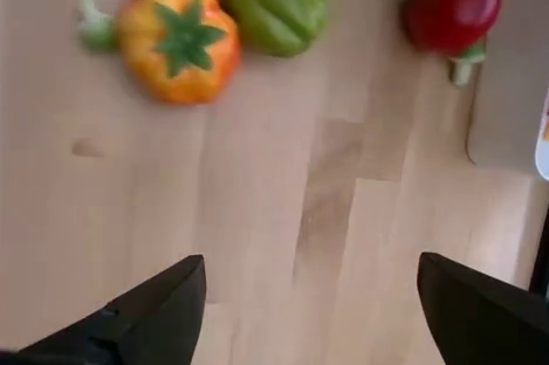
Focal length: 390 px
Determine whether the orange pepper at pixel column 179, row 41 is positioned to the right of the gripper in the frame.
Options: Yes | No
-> No
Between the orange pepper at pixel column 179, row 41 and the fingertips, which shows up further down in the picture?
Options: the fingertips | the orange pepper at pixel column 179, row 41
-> the fingertips
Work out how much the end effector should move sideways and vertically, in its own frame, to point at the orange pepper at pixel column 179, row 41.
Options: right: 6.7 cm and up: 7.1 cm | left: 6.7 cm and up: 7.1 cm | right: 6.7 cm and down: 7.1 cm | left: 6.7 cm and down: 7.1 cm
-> left: 6.7 cm and up: 7.1 cm
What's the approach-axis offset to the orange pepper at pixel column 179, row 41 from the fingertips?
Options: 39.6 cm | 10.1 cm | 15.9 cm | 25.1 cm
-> 15.9 cm
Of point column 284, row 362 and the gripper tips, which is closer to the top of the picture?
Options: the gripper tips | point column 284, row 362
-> the gripper tips
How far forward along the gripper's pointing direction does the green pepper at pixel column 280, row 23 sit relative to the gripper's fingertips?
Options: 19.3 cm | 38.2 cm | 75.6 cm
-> 19.3 cm
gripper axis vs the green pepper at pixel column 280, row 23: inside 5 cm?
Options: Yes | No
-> No
